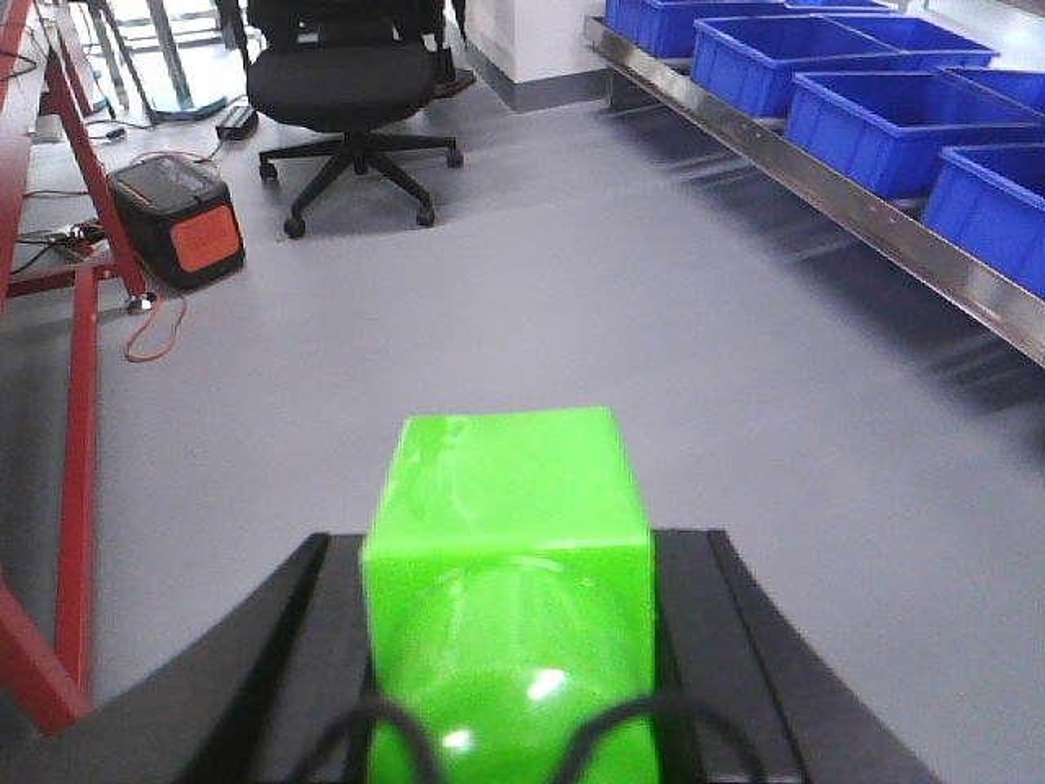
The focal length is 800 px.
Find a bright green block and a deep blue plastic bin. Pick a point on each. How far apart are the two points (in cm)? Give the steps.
Bright green block: at (510, 546), depth: about 9.4 cm
Deep blue plastic bin: at (985, 204), depth: about 144.9 cm
Gap in the image plane: about 91.2 cm
Depth gap = 144.9 - 9.4 = 135.5 cm
Distance = sqrt(gap in the image plane^2 + depth gap^2) = sqrt(91.2^2 + 135.5^2) = 163.3 cm
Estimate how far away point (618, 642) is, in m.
0.091
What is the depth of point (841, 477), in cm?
158.0
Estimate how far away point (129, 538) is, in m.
1.492
